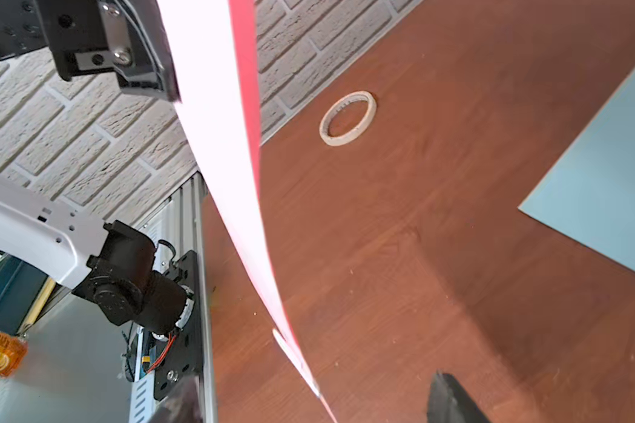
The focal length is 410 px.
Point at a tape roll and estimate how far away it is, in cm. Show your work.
Location: (348, 100)
Edges: (324, 142), (371, 95)
Size in the image = sqrt((371 - 324)**2 + (142 - 95)**2) = 66 px
Actual size ~ 9.2 cm
Distance = focal length * actual size / size in the image = 410 * 9.2 / 66 = 57.2 cm
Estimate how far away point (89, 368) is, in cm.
60.2
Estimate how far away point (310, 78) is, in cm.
76.7
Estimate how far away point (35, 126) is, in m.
0.675
